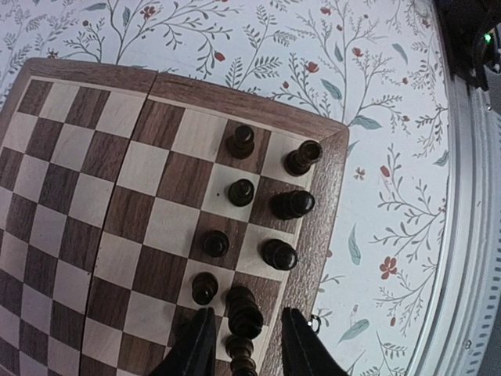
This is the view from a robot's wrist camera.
how to center the jaws on the small pawn located at 300,160? left or right, up or down, how much
Right by 2.8 cm, up by 3.7 cm.
Tell me how far the end effector's fingertips are from the board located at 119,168.
~12.2 cm.
Quick check: fingertips to the small pawn located at 300,160, along the approach axis, how far?
~7.5 cm.
